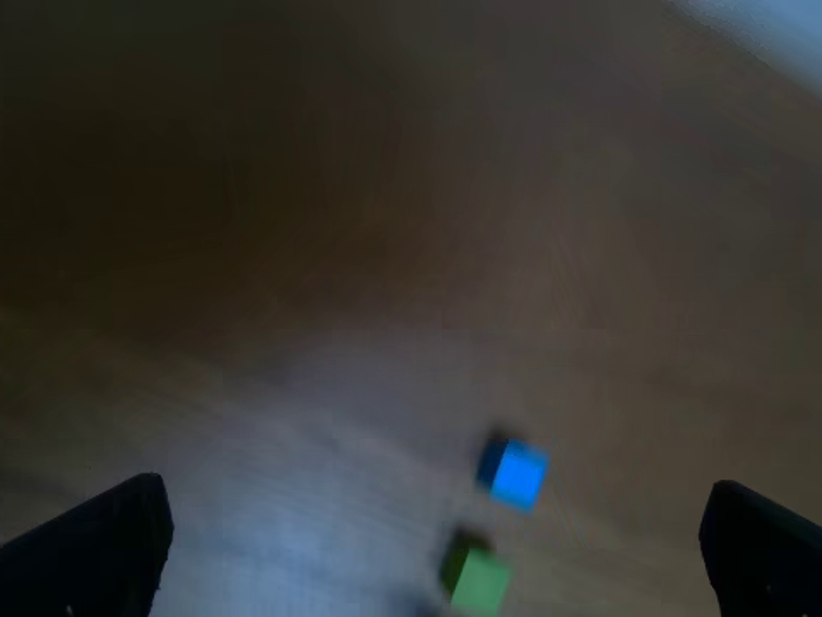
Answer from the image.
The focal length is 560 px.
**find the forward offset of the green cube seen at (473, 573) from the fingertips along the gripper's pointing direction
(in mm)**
126 millimeters

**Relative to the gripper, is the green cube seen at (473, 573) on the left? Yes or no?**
no

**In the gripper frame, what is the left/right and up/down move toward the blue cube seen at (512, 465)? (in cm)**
right 3.5 centimeters; down 13.7 centimeters

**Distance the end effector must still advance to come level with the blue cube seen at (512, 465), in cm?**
16.5 centimeters

